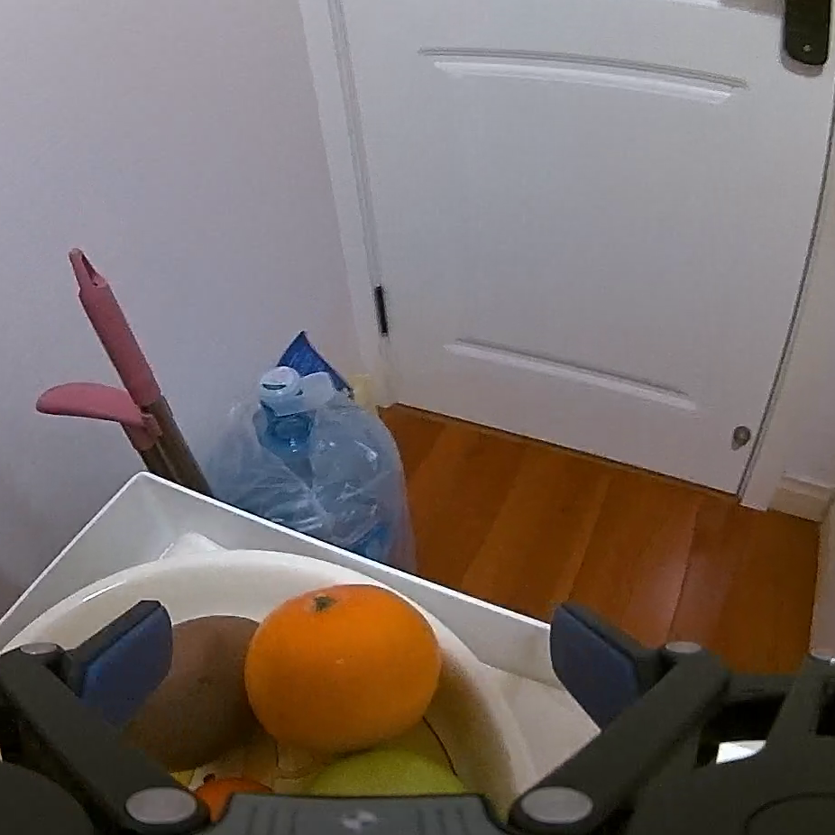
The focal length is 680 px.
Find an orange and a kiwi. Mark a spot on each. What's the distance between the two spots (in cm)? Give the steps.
Orange: at (343, 668), depth ≈ 17.5 cm
Kiwi: at (193, 695), depth ≈ 19.7 cm
Offset in the image plane ≈ 5.1 cm
Depth offset = 19.7 - 17.5 = 2.2 cm
Distance = √(offset in the image plane² + depth offset²) = √(5.1² + 2.2²) = 5.6 cm
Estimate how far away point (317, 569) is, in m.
0.234
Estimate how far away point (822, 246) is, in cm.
77.5
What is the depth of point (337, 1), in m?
0.905
